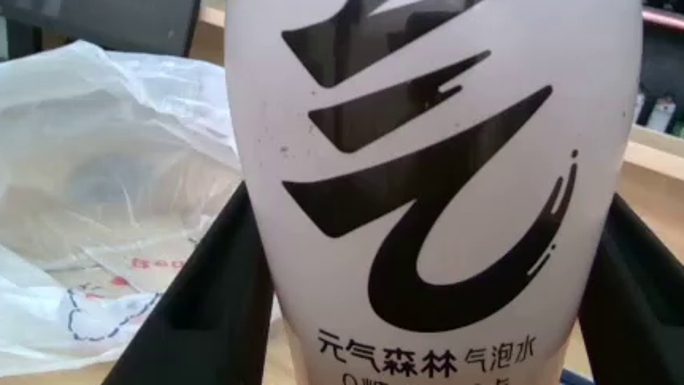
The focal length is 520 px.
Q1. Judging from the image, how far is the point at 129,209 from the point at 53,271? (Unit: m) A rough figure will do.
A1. Roughly 0.11 metres in a straight line.

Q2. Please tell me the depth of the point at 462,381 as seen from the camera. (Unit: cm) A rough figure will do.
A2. Maybe 8 centimetres.

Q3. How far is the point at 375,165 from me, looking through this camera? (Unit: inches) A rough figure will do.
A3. Estimated at 3 inches.

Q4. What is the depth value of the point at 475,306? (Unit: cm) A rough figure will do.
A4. Somewhere near 8 centimetres.

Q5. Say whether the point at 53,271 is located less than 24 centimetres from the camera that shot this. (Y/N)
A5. N

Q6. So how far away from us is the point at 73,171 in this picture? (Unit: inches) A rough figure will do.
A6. 19 inches or so.

